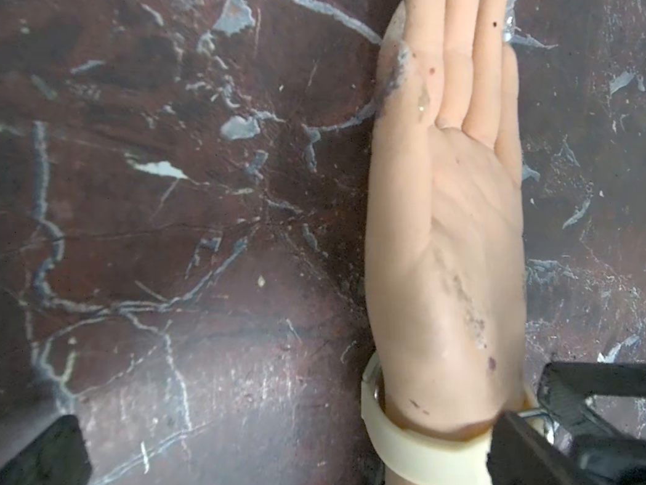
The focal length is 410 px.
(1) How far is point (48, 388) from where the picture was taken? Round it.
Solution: approximately 11 cm
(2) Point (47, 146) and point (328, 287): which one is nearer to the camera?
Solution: point (47, 146)
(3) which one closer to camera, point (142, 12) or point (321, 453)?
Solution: point (142, 12)
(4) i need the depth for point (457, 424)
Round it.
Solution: approximately 13 cm
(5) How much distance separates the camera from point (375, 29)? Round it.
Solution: approximately 15 cm
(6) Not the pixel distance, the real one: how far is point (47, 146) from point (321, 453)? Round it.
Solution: approximately 14 cm
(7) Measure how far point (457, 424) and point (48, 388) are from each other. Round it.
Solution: approximately 11 cm
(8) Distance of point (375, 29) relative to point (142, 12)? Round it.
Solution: approximately 9 cm
